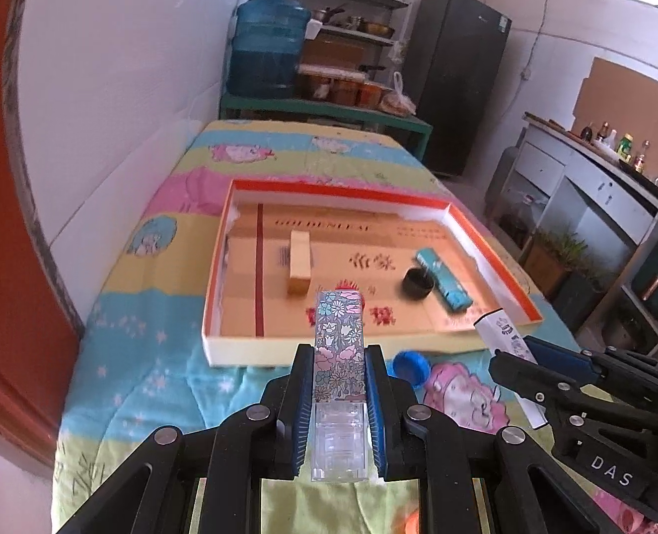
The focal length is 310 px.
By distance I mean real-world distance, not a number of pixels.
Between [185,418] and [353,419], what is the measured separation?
12.0cm

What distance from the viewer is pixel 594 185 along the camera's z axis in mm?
868

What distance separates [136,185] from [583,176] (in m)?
1.463

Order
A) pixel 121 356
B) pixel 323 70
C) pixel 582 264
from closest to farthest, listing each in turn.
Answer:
1. pixel 121 356
2. pixel 323 70
3. pixel 582 264

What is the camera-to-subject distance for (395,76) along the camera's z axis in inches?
39.69

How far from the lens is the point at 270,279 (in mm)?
261

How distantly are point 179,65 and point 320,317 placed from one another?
1.560 feet

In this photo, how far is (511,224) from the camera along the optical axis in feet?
4.784

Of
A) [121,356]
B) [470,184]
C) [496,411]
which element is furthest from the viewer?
[470,184]

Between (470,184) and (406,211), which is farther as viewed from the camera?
(470,184)

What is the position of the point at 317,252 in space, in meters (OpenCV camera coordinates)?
(-0.012, -0.014, 0.300)

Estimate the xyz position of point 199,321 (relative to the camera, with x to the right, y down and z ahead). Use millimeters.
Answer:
(-98, 41, 216)

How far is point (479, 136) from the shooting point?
213.5cm

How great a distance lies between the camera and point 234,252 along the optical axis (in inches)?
10.82

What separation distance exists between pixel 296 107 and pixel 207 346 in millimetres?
1000

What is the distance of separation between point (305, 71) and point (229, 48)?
0.295m

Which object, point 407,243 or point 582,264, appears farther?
point 582,264

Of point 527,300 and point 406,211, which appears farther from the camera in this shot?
point 406,211

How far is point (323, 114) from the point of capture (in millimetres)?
1034

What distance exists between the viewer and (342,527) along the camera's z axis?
125mm

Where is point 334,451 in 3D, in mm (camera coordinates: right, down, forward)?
(2, 65, 94)

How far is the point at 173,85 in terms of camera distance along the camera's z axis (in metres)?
0.361

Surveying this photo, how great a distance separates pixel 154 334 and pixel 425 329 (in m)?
0.222
